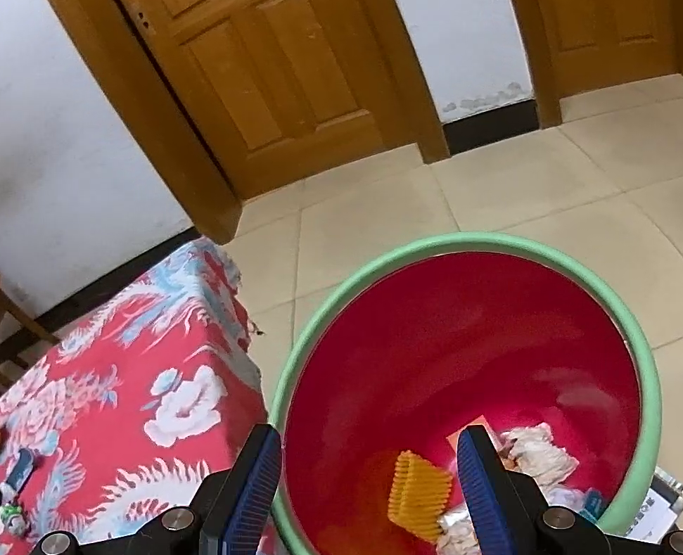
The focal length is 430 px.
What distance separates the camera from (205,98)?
156.4 centimetres

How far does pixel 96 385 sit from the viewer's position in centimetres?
34.5

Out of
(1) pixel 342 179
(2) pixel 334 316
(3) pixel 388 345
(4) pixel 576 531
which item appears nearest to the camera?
(4) pixel 576 531

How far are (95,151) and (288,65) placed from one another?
30.57 inches

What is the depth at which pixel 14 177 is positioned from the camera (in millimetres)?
1384

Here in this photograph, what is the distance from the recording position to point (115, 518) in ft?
0.730

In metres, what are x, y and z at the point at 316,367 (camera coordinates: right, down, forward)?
(-0.018, 0.065, 0.312)

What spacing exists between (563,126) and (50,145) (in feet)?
6.182

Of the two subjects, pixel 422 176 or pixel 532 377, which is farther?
pixel 422 176

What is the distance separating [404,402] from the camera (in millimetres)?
386

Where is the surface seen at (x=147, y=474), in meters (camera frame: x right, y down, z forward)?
(-0.128, 0.123, 0.241)

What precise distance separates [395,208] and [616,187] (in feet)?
2.248

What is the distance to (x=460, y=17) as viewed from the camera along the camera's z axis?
115.4cm

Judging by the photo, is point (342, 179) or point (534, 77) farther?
point (342, 179)

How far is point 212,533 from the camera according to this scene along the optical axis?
0.068 m

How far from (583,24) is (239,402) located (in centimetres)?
179.0

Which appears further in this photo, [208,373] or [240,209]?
[240,209]

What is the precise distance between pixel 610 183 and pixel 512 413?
0.969 m

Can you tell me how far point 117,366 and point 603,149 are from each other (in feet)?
4.657

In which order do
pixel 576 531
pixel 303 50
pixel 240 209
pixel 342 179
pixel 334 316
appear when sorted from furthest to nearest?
1. pixel 240 209
2. pixel 342 179
3. pixel 303 50
4. pixel 334 316
5. pixel 576 531

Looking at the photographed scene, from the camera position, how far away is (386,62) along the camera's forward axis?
144.7cm

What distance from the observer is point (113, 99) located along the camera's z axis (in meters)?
1.272

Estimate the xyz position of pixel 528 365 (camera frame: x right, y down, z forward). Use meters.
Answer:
(0.166, 0.076, 0.356)
